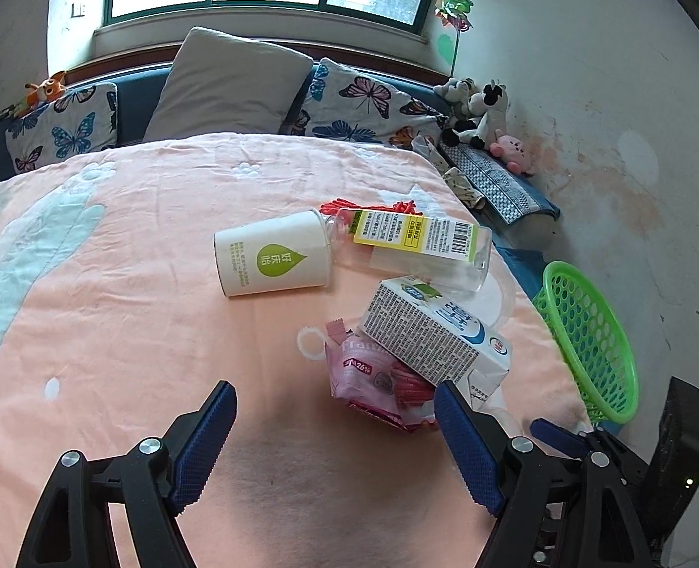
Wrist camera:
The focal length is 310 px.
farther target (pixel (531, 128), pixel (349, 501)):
pixel (531, 128)
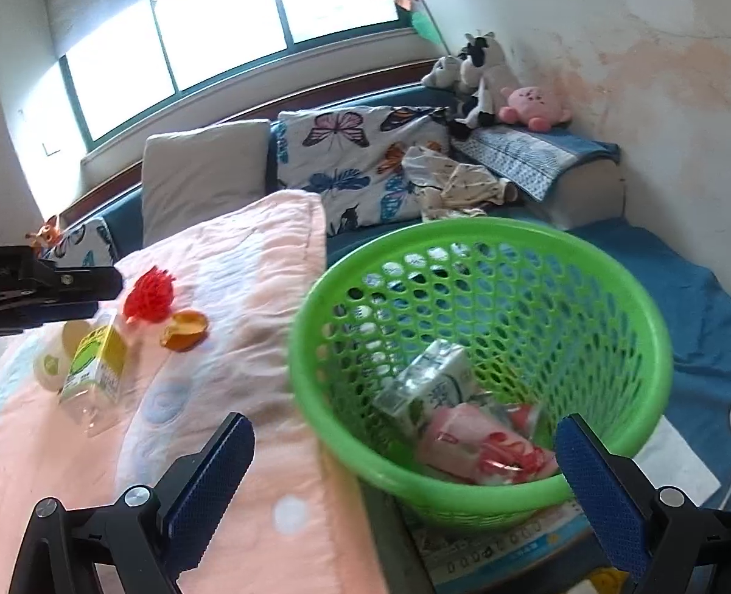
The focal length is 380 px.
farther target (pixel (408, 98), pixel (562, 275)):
pixel (408, 98)
